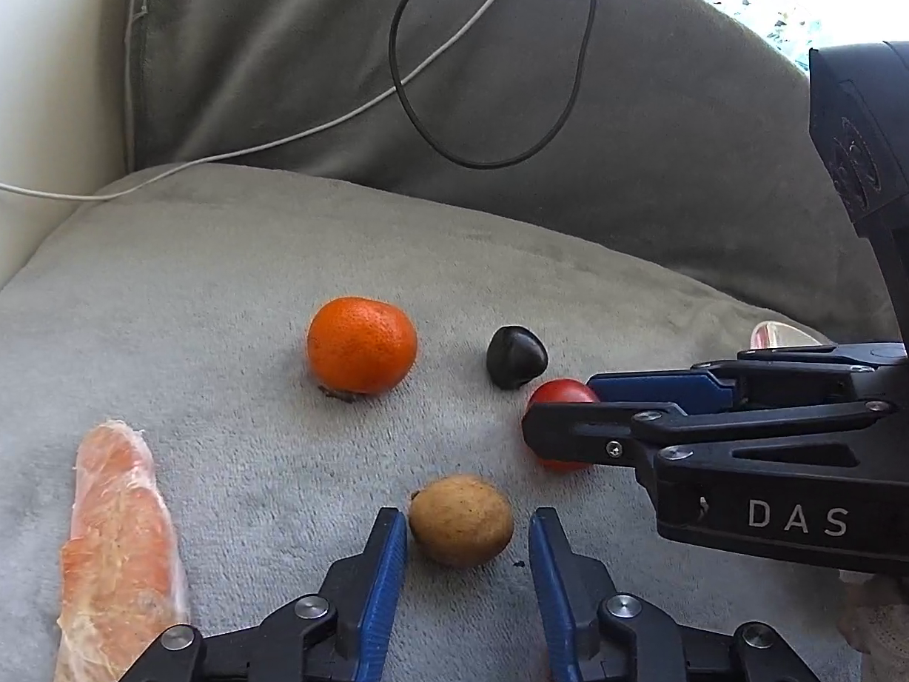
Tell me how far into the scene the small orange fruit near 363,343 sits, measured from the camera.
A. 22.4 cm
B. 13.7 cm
B
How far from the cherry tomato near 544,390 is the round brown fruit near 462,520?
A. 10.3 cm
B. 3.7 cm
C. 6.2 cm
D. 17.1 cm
C
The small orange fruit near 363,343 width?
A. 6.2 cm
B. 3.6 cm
B
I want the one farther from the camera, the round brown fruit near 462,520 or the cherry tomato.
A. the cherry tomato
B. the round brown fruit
A
